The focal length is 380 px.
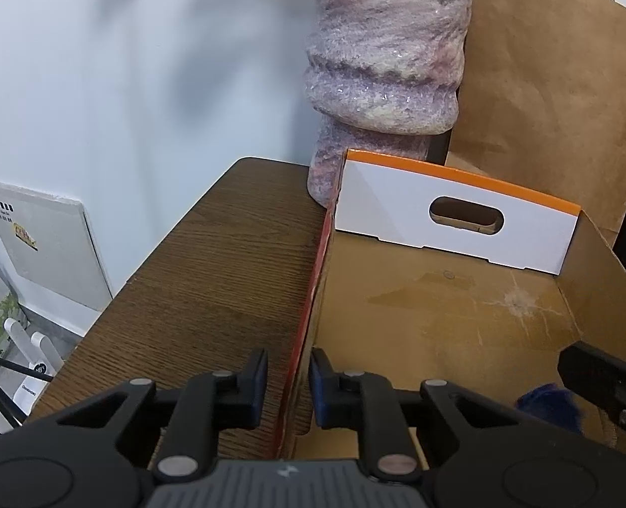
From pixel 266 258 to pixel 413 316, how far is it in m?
0.122

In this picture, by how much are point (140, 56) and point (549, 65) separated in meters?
0.476

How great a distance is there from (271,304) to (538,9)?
1.122 ft

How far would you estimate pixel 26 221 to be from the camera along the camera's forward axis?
0.686m

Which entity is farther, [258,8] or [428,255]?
[258,8]

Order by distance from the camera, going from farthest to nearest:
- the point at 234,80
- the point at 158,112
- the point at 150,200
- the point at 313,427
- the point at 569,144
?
the point at 150,200
the point at 158,112
the point at 234,80
the point at 569,144
the point at 313,427

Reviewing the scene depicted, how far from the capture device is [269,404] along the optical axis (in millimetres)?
200

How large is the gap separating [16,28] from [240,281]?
62.6 centimetres

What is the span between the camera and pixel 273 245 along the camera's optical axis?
310 millimetres

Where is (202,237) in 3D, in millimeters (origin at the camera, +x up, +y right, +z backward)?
(14, -93, -309)

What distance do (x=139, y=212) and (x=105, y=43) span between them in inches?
11.37

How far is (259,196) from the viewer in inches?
14.49

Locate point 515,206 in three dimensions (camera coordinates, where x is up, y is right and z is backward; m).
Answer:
(0.042, 0.176, -0.290)

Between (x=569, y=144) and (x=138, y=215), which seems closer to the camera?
(x=569, y=144)

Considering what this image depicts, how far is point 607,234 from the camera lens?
30.3cm

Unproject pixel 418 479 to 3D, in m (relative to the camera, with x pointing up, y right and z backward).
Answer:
(-0.041, 0.020, -0.058)

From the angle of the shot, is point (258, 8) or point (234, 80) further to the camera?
point (234, 80)

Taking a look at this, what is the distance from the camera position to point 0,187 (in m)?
0.644

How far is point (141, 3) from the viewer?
36.4 cm

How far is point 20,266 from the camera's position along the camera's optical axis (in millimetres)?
822

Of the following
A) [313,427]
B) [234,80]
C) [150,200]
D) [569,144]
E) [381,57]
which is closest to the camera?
[313,427]

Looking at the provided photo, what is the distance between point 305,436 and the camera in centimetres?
18.6

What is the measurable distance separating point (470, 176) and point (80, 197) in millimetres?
647
